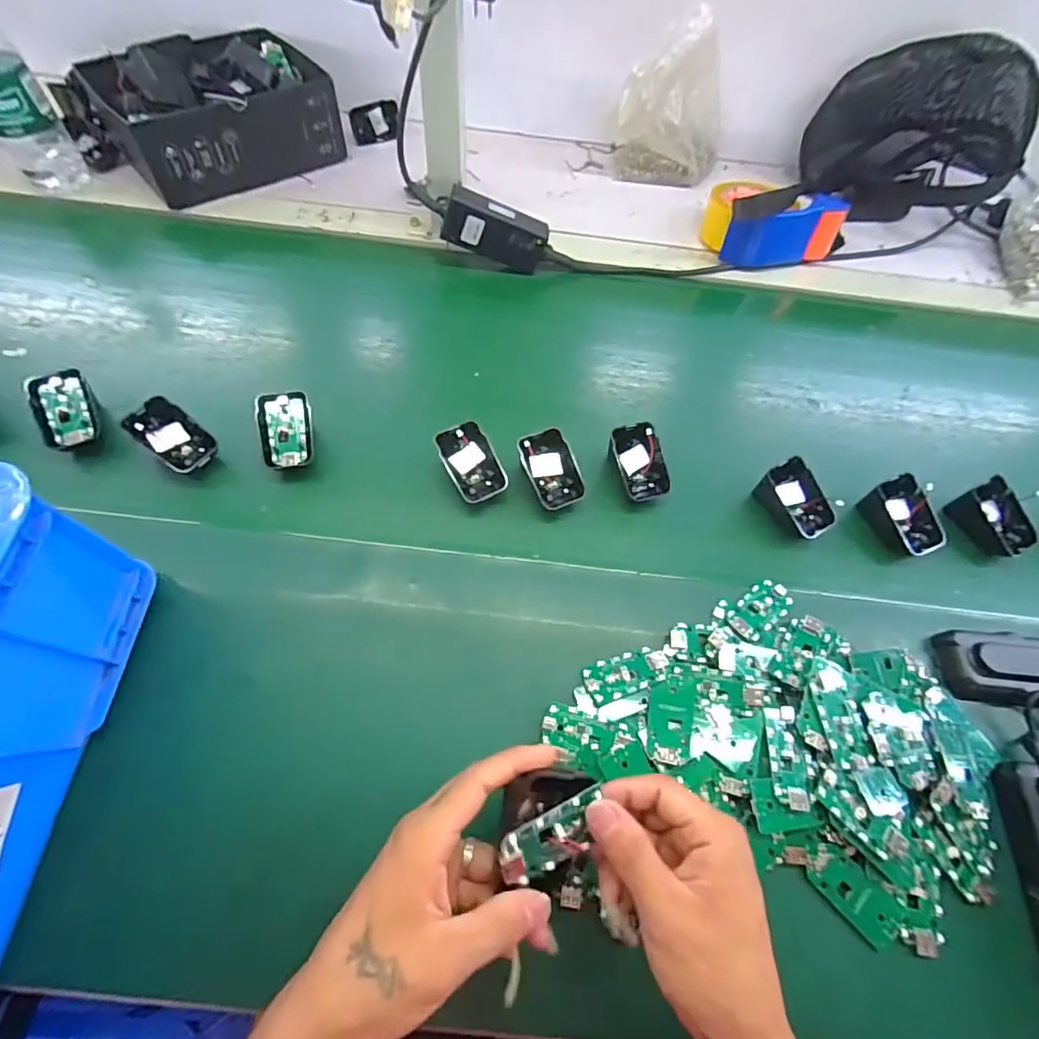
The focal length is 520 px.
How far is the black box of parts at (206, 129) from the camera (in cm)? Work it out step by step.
Edges: (113, 142), (331, 77)
True size ≈ 28.3 cm
Size in pixels = √((331 − 113)² + (142 − 77)²) = 227 px
Distance = focal length × true size ÷ size in pixels = 520 × 28.3 ÷ 227 = 64.8 cm
